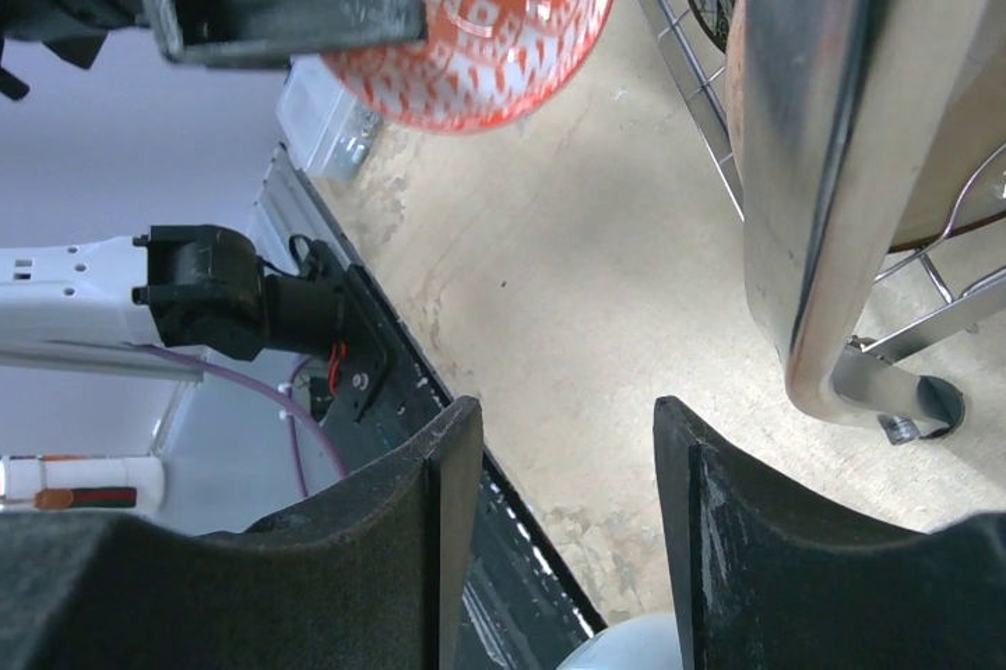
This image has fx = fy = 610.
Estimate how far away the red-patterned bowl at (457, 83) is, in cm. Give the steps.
Physical size ≈ 8.8 cm
Opposite edges: (329, 66), (579, 66)
Size in the image = 579 - 329 = 250 px
Depth = focal length · physical size / size in the image = 610 · 8.8 / 250 = 21.5 cm
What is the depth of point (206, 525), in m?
0.697
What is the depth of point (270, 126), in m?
0.687
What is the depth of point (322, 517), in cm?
7.5
